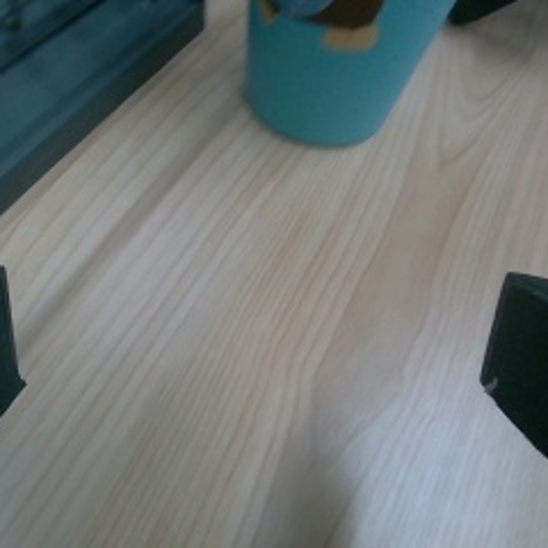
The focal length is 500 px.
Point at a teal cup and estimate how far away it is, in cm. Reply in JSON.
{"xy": [336, 51], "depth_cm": 15.5}
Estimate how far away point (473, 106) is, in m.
0.212
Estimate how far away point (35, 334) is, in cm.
14.4
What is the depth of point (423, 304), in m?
0.157
